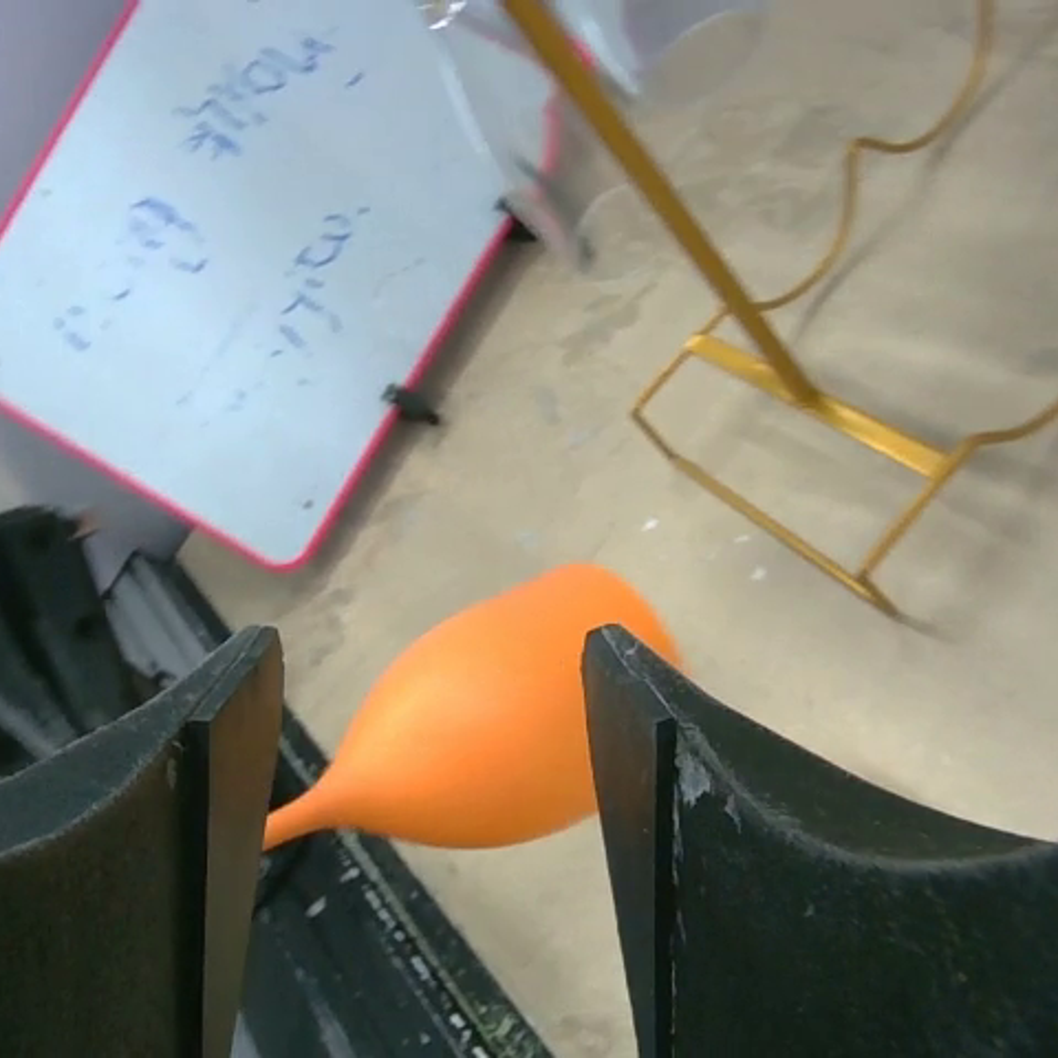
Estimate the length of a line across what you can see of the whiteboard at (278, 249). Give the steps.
Physical size ≈ 29.2 cm
Edge pixels: (62, 121), (436, 342)
Size in the image = √((436 - 62)² + (342 - 121)²) = 434 px
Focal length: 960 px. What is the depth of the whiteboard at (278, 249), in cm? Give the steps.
Depth = focal length × physical size / size in the image = 960 × 29.2 / 434 = 64.6 cm
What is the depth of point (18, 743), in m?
0.30
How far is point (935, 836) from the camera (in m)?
0.07
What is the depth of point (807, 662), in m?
0.42
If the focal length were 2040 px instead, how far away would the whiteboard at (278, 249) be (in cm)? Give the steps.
Depth = focal length × physical size / size in the image = 2040 × 29.2 / 434 = 137.3 cm
